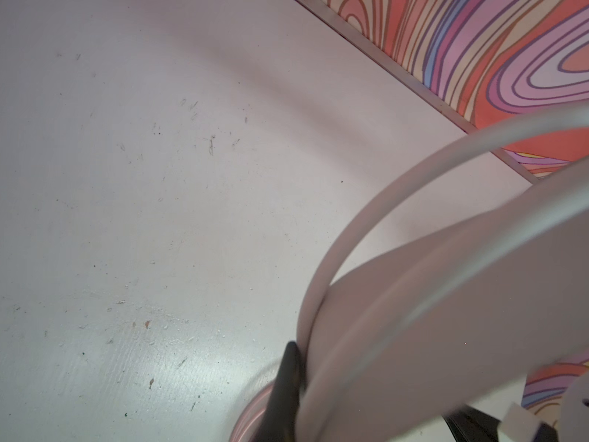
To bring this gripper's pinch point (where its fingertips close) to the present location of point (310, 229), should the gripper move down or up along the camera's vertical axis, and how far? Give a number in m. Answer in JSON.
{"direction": "up", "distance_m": 0.039}

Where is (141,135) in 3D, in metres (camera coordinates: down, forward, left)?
(-0.085, 0.268, 0.162)

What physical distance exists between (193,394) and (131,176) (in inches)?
9.64

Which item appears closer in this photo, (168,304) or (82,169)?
(82,169)

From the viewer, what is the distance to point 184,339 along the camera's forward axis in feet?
0.968

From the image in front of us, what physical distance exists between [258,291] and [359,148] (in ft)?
0.786

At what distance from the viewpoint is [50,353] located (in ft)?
0.828

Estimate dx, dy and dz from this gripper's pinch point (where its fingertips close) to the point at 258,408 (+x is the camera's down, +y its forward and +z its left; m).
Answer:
(0.181, 0.237, 0.049)

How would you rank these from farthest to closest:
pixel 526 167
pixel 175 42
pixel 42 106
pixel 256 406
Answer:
pixel 526 167, pixel 256 406, pixel 175 42, pixel 42 106

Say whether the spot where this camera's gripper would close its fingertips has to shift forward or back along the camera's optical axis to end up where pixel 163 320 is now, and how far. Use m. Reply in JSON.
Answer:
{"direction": "forward", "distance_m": 0.191}

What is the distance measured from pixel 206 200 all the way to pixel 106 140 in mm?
109

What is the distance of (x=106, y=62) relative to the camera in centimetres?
25.4

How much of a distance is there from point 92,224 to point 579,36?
0.593m

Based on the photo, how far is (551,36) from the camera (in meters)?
0.295

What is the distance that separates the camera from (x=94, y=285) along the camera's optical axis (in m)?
0.261

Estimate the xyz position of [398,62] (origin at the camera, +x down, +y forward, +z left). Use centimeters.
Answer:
(-24.8, 40.4, -17.5)

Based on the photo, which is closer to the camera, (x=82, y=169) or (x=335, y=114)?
(x=82, y=169)

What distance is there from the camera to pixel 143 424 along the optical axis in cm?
28.5

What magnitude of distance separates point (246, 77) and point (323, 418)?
32.6cm

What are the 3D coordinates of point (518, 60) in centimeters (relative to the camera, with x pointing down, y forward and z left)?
(-21.3, 33.5, -31.9)

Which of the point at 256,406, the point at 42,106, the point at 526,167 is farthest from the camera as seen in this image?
the point at 526,167

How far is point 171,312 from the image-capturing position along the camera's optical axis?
0.288 meters

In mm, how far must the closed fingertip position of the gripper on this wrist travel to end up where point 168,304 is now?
243

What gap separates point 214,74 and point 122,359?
312 mm

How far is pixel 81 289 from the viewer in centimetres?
25.7

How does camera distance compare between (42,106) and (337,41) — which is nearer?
(42,106)

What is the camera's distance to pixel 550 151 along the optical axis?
1.578ft
